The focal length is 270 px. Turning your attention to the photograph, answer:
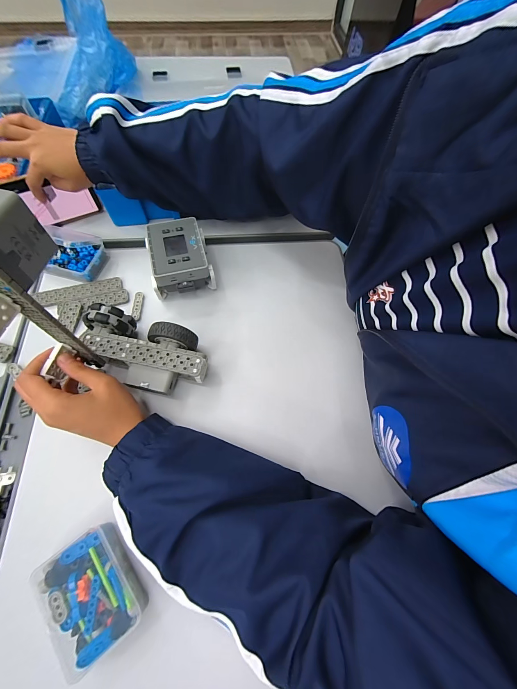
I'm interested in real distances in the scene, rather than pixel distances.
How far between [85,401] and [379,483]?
0.334 meters

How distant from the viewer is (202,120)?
1.096ft

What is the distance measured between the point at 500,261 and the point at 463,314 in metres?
0.035

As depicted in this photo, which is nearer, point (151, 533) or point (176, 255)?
point (151, 533)

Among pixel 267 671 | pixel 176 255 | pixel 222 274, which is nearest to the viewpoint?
pixel 267 671

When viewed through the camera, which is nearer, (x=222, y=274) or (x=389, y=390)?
(x=389, y=390)

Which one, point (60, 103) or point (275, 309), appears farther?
point (60, 103)

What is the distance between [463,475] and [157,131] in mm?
482

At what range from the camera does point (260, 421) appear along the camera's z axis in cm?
33.9

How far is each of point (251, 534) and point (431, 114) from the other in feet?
1.119

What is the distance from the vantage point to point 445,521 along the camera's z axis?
17.7 cm

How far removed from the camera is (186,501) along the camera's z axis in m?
0.244

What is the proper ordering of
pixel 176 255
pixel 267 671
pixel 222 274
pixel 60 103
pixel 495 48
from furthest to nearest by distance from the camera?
pixel 60 103, pixel 222 274, pixel 176 255, pixel 267 671, pixel 495 48

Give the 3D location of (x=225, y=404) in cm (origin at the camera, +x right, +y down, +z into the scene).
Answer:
(-4.3, 7.8, 34.5)

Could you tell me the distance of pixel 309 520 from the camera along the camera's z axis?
25.3 cm

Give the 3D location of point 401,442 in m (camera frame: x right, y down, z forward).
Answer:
(0.116, 0.080, 0.220)

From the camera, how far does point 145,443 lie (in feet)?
0.894

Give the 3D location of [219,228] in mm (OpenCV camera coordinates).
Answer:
(-71, -208, 479)

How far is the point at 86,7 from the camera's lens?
591 mm

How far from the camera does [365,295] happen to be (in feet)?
0.867

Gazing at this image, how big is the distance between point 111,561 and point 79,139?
0.511 meters

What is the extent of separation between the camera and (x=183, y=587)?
23.9 cm

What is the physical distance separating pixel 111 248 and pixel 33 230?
26.0 cm
